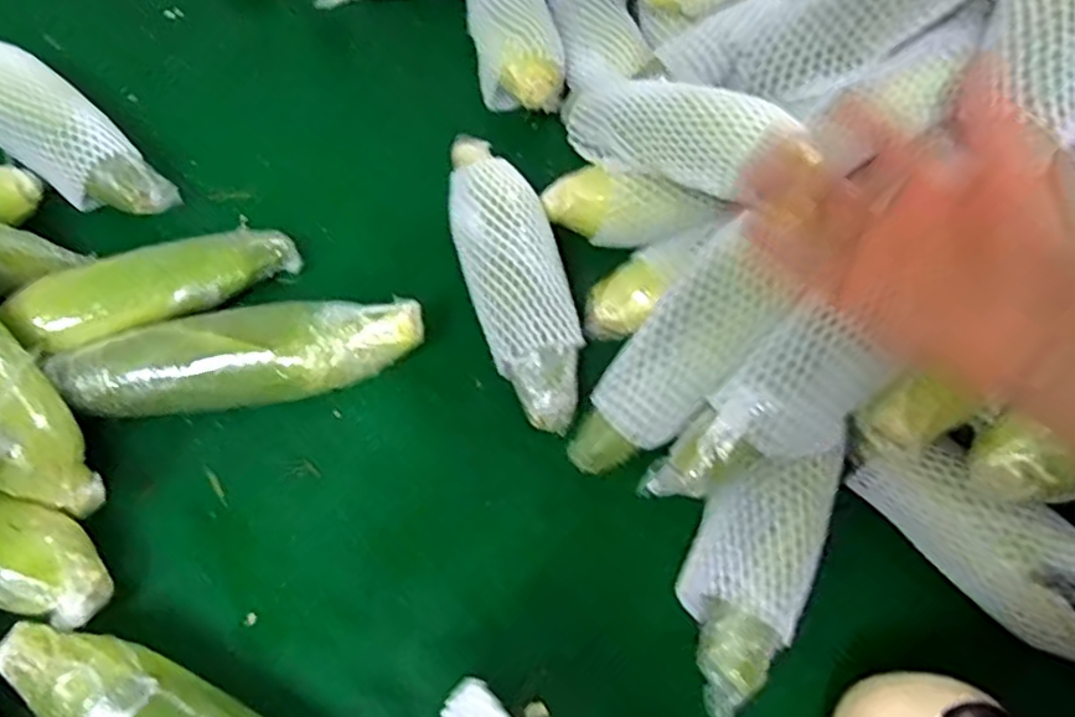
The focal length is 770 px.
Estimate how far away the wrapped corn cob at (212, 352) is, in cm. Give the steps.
Opposite edges: (48, 380), (424, 333)
Physical size ≈ 26.7 cm
Apparent size = √((424 - 48)² + (380 - 333)²) = 379 px
Depth = focal length × physical size / apparent size = 770 × 26.7 / 379 = 54.2 cm
